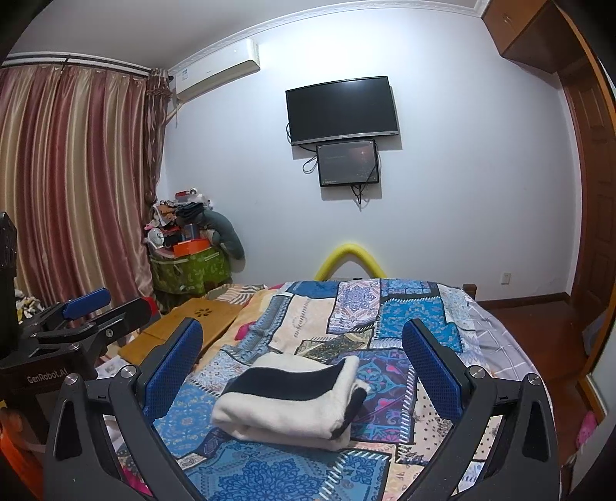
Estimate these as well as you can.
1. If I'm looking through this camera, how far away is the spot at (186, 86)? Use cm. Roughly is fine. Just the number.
157
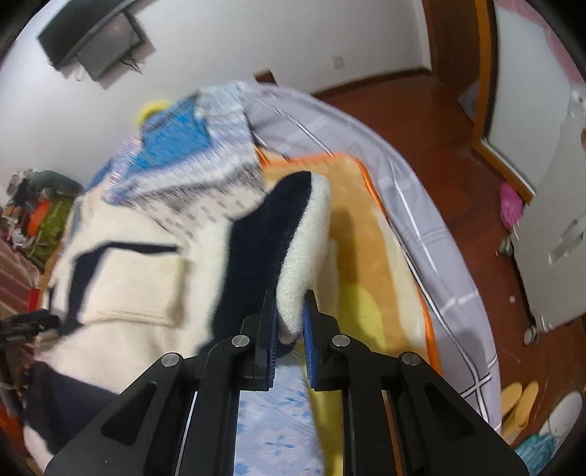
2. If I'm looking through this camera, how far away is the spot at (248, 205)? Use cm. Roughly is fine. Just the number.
27
